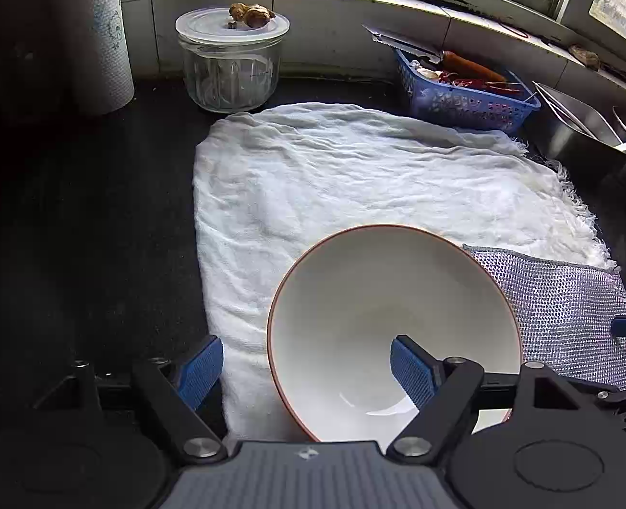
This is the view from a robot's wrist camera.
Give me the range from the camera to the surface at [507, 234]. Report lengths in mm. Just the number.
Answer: 266
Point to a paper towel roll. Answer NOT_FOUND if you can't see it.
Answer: [91, 31]
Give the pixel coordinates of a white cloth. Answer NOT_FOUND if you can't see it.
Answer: [333, 175]
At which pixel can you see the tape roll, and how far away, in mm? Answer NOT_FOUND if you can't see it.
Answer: NOT_FOUND
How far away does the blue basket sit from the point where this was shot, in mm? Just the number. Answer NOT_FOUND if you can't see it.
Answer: 307
